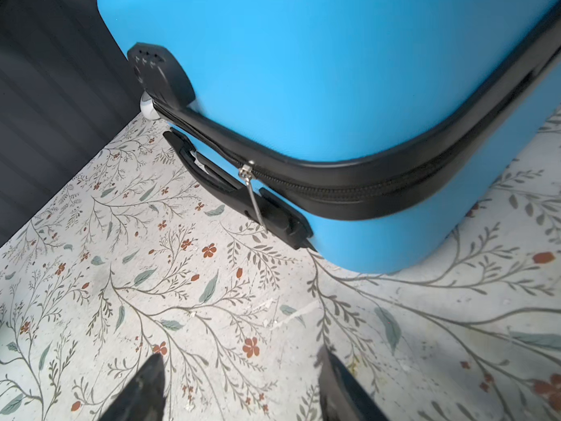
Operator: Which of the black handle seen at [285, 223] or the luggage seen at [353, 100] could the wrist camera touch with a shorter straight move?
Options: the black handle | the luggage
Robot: the luggage
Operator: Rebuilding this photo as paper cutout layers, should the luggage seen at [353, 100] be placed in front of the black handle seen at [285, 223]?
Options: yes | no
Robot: yes
